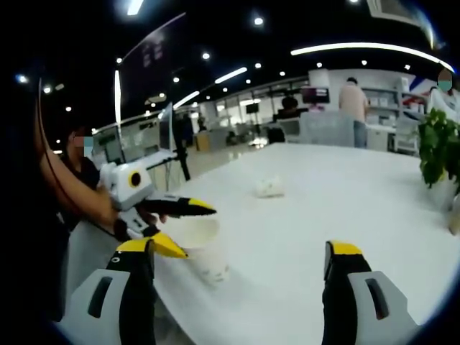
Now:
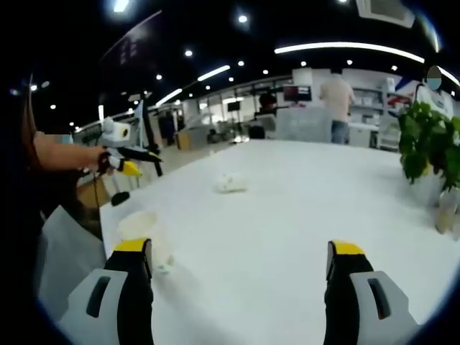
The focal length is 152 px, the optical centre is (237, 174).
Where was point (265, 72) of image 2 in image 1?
[282, 73]
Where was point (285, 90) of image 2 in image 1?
[303, 92]
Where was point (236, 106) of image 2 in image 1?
[254, 108]
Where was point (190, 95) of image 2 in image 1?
[208, 97]
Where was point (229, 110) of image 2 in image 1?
[248, 112]
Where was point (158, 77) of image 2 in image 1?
[175, 79]
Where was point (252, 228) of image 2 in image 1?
[297, 231]
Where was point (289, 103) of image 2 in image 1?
[308, 105]
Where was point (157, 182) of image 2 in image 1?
[187, 186]
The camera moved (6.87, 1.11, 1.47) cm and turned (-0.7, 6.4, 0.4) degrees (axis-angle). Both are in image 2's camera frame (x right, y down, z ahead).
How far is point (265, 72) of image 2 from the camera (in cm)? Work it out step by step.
Same point in image 1: (282, 73)
Lens distortion: too large to triangulate
Estimated depth ≈ 443.7 cm
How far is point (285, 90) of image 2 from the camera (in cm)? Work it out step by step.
Same point in image 1: (303, 92)
Lens distortion: too large to triangulate
Estimated depth ≈ 255.6 cm
